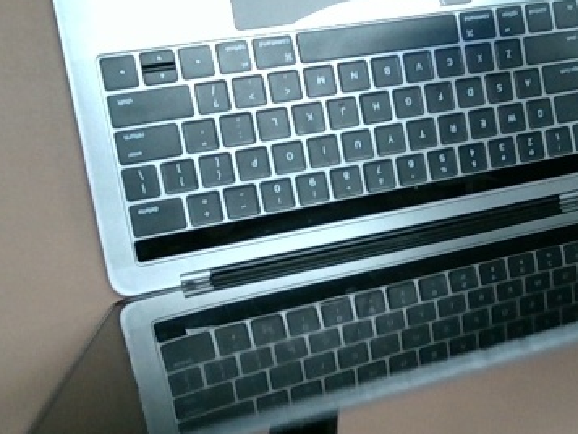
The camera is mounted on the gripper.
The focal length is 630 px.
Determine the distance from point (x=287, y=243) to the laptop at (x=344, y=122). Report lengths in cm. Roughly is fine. 7
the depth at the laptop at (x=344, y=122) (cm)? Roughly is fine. 33
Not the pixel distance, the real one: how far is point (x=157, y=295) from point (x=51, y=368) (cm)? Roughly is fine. 6
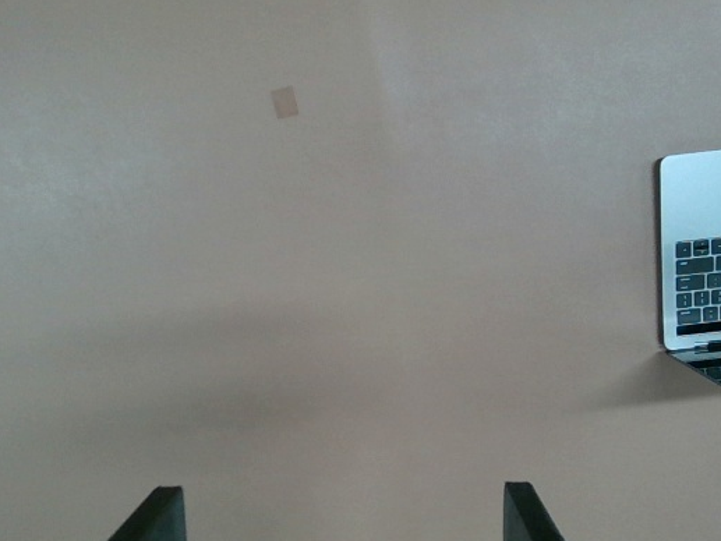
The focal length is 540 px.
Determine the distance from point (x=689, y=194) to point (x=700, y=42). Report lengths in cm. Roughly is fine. 15
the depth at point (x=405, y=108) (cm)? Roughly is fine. 56
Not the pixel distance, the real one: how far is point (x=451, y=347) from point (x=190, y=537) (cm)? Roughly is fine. 39
